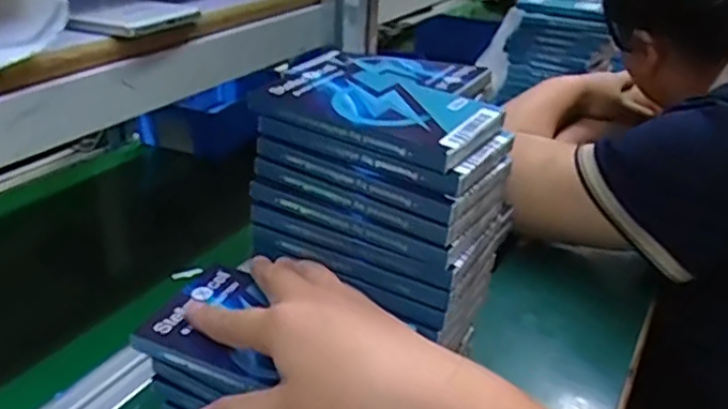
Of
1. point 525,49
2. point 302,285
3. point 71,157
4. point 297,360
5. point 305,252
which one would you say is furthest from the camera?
point 525,49

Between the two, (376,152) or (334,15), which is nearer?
(376,152)

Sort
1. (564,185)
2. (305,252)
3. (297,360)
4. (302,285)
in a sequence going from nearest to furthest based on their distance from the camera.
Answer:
(297,360) < (302,285) < (305,252) < (564,185)

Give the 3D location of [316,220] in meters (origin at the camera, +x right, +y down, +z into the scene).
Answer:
(-0.028, 0.009, 0.395)

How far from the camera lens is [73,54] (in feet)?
1.349

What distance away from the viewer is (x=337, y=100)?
39.6 centimetres

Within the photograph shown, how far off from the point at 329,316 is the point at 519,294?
0.340 metres

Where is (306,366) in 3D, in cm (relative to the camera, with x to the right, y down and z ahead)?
(-2.4, 6.9, 28.6)

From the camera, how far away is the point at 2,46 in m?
0.371

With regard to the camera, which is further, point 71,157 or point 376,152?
point 71,157

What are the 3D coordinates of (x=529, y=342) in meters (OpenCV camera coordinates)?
(0.136, 0.113, 0.555)

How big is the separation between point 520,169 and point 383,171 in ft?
0.940

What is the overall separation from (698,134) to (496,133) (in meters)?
0.235

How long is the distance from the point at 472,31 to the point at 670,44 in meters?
0.570

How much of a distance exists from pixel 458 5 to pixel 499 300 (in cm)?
132.0

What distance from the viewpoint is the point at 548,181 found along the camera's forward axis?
61.5cm

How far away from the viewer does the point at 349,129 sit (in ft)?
1.225

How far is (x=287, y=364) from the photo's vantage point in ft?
0.964

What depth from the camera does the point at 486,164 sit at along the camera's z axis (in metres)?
0.380

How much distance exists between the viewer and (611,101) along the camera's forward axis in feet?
2.734

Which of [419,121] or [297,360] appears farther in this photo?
[419,121]

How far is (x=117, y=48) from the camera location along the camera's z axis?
430mm

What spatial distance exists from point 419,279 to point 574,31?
2.272ft
